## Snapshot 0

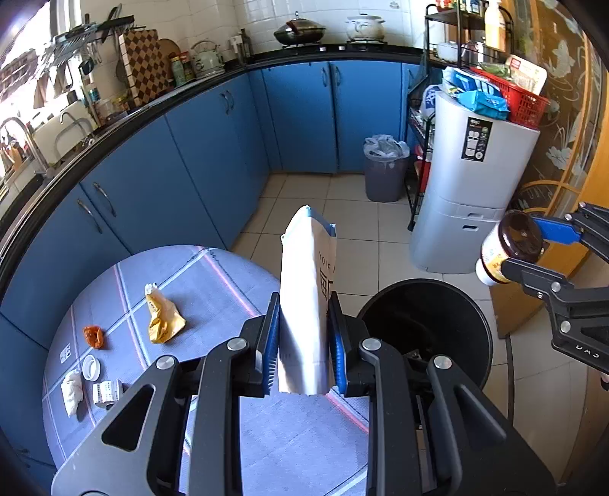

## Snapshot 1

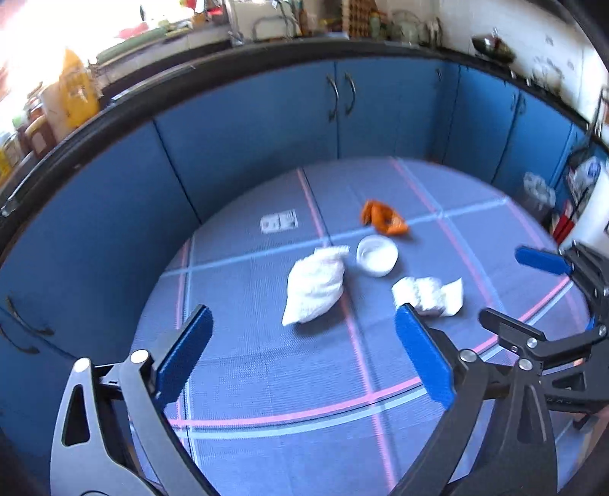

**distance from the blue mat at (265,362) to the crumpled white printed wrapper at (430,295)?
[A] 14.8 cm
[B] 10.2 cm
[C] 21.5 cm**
[A]

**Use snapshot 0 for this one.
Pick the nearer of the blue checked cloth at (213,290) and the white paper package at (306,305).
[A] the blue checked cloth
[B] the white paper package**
[B]

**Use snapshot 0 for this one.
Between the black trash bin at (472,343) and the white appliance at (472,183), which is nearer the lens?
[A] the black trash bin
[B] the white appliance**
[A]

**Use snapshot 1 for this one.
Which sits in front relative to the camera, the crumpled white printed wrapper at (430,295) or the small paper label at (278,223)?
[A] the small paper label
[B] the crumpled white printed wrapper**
[B]

